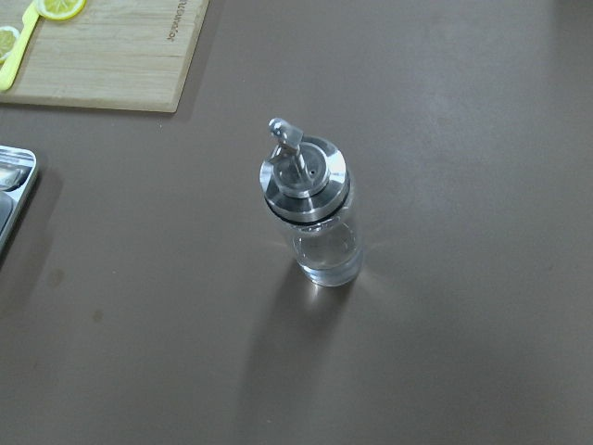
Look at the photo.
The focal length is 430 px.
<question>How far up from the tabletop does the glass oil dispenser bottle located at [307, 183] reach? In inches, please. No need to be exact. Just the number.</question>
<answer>8</answer>
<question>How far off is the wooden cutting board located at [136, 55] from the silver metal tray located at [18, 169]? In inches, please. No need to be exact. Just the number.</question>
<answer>7</answer>
